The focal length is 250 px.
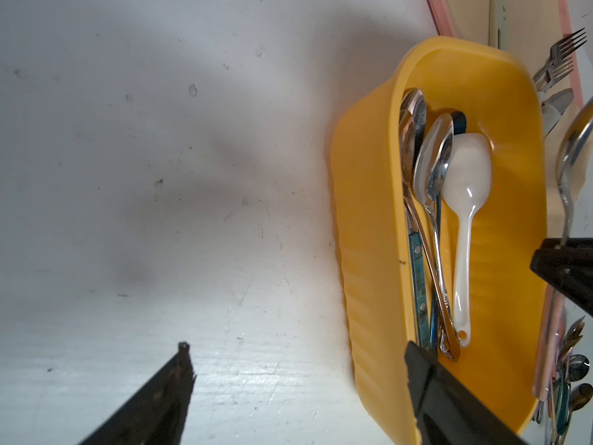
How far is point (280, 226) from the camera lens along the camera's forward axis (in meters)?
0.156

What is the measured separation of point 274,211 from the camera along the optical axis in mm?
154

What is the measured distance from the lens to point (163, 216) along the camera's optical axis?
125 mm

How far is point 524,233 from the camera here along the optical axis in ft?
0.653

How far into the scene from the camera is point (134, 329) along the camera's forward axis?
0.122 meters

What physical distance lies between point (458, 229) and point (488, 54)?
13.0cm

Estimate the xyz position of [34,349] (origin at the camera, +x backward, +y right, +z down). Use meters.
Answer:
(-0.105, -0.109, 0.050)

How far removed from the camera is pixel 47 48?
0.101 meters

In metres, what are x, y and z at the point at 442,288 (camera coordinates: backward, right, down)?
(-0.219, 0.129, 0.054)

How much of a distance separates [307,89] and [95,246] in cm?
14.1

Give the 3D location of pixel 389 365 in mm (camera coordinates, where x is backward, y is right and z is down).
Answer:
(-137, 51, 73)

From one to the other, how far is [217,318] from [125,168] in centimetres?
8.5

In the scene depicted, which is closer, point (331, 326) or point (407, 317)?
point (407, 317)

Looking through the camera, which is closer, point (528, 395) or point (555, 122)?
point (528, 395)

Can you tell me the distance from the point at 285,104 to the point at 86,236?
0.399 feet

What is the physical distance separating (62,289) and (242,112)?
116mm

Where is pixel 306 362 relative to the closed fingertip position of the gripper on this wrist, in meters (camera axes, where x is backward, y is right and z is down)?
(-0.074, 0.006, 0.040)

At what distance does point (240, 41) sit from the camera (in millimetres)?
138

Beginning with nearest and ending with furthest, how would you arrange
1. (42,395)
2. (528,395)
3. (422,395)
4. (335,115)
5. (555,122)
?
(422,395)
(42,395)
(335,115)
(528,395)
(555,122)

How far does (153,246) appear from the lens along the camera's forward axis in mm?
124

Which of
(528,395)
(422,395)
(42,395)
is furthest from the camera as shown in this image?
(528,395)

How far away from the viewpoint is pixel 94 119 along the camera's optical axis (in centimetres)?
11.0

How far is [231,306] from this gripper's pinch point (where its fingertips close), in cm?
6.1

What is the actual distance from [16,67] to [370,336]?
206 millimetres

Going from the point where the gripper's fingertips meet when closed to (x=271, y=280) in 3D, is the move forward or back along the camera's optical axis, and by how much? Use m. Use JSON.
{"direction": "forward", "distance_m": 0.059}

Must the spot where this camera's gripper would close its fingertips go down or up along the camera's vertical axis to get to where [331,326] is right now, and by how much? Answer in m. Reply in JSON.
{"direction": "down", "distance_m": 0.021}

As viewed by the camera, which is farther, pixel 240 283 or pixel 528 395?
pixel 528 395
